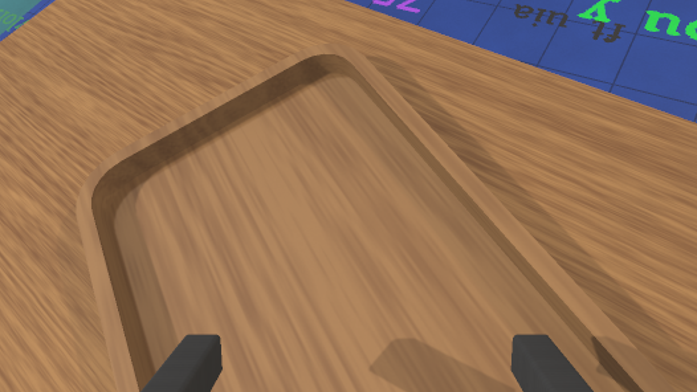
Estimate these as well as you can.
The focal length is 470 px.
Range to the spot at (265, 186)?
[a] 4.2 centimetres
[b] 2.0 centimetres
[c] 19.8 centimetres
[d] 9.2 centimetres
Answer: c
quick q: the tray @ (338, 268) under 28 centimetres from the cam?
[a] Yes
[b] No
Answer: a
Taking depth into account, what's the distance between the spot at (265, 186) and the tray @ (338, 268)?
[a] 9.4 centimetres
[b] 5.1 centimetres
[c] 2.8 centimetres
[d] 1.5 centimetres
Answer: b
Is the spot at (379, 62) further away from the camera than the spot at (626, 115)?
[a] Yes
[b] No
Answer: a
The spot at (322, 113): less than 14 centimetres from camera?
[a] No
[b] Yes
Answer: a
